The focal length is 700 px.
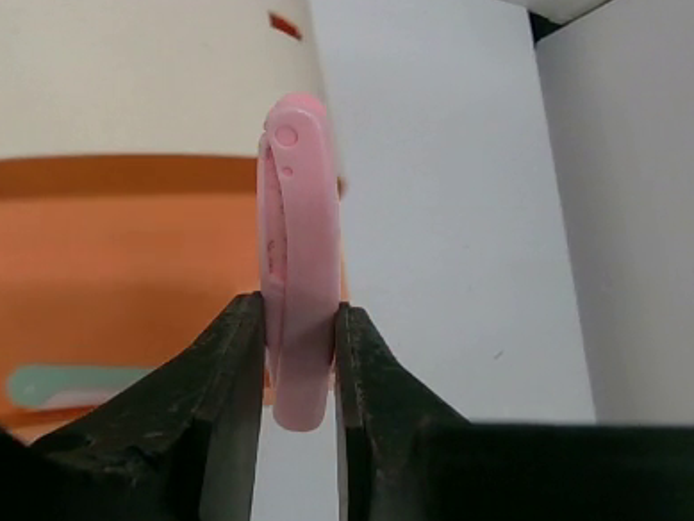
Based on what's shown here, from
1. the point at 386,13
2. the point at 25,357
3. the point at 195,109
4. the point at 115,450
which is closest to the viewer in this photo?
the point at 115,450

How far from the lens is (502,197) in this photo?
684 mm

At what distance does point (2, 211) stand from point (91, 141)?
0.074m

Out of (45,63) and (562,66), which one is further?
(562,66)

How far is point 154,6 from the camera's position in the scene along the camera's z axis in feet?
0.729

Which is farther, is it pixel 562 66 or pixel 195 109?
pixel 562 66

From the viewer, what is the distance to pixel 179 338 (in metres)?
0.278

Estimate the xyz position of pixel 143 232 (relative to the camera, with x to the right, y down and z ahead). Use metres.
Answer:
(-0.082, -0.011, 0.280)

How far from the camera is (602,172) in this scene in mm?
759

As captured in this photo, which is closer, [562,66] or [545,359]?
[545,359]

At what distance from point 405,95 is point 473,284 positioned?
18.2cm

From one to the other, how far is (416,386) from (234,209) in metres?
0.219

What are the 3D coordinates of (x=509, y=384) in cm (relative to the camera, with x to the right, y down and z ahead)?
(14.7, 11.2, 64.3)

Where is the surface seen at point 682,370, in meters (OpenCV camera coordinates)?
(0.330, 0.108, 0.699)

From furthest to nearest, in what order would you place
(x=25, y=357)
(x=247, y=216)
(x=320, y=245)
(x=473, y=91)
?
1. (x=473, y=91)
2. (x=247, y=216)
3. (x=25, y=357)
4. (x=320, y=245)

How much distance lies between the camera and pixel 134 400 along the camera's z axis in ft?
0.295

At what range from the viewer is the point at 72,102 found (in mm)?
201

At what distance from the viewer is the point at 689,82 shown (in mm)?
670

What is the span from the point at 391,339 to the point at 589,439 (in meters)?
0.544

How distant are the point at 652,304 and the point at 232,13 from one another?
0.608 meters

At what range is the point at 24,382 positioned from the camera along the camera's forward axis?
0.791 ft

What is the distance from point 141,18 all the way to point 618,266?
0.643 meters

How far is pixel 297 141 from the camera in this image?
128 mm
